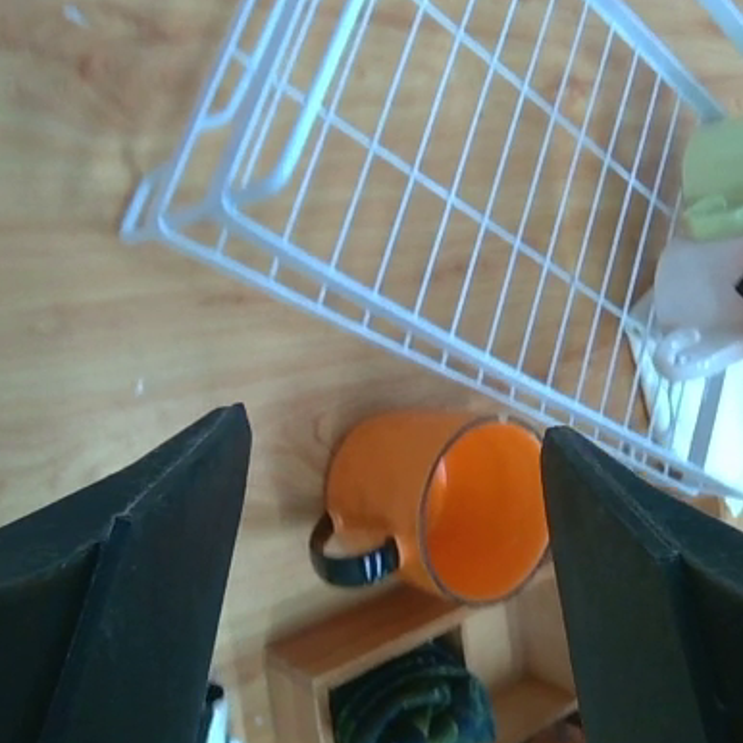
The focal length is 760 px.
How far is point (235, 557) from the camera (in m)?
0.360
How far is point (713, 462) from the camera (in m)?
0.589
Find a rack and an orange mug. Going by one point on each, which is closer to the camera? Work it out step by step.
Rack: pixel (420, 160), depth ≈ 43.2 cm
Orange mug: pixel (455, 553), depth ≈ 38.2 cm
Compare the depths: 38.2 < 43.2
Closer: orange mug
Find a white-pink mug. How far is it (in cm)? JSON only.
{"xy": [707, 328], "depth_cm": 44.8}
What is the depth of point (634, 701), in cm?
8.8
